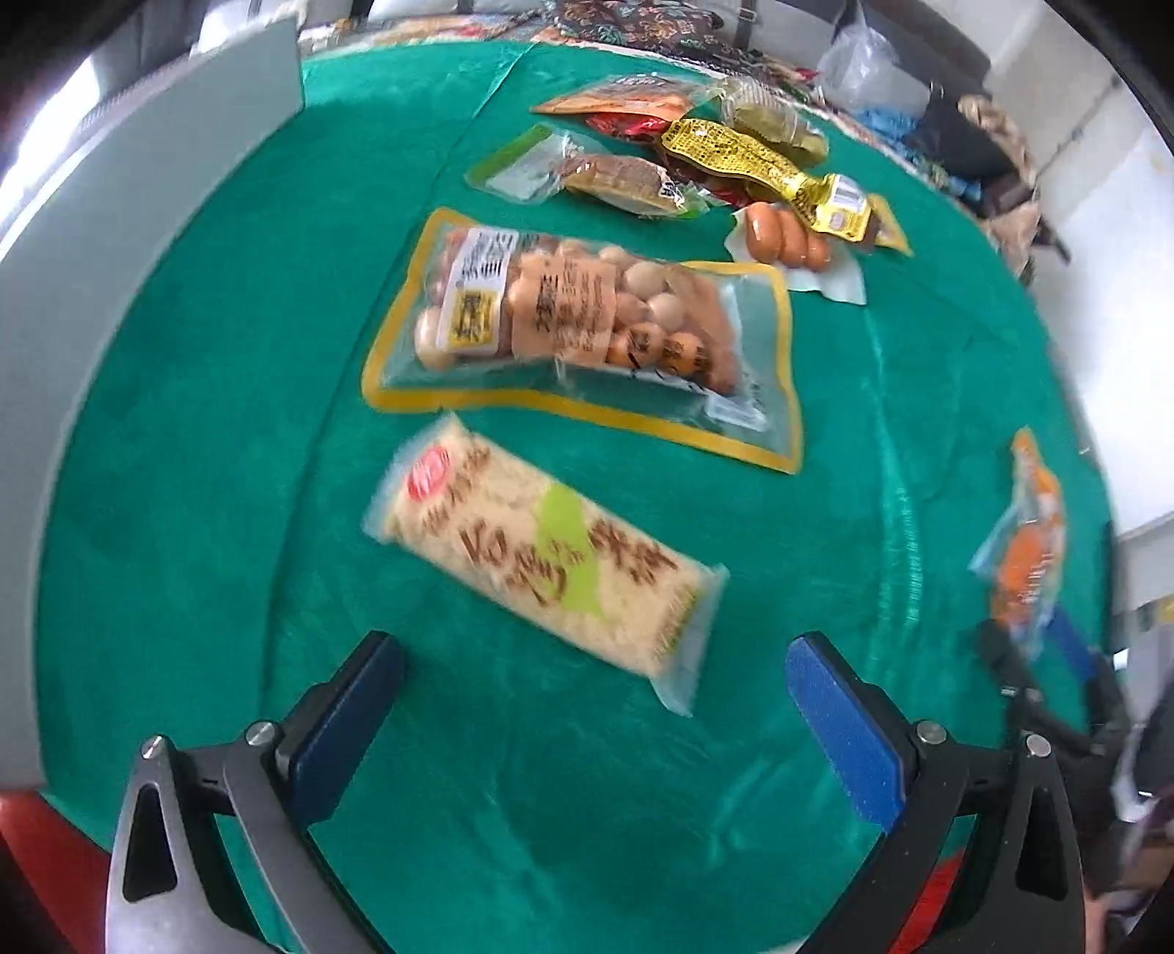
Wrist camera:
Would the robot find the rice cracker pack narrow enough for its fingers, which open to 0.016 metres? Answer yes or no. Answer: no
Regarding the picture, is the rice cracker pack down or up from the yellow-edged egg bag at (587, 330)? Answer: down
